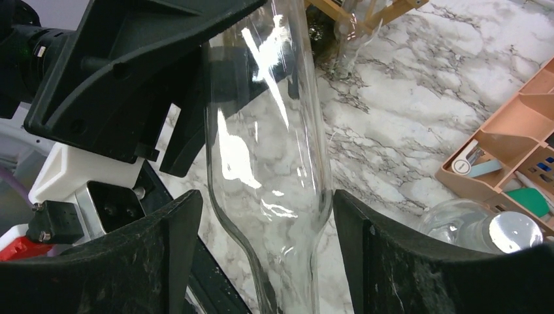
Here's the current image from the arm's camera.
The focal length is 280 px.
### To move the bottle @ (460, 222) off the picture by the shortest route, should it be slid right or left?
right

### If the robot grabbed at the view's centre and missed the bottle @ (460, 222), which way should the next attempt move, left or right?
right

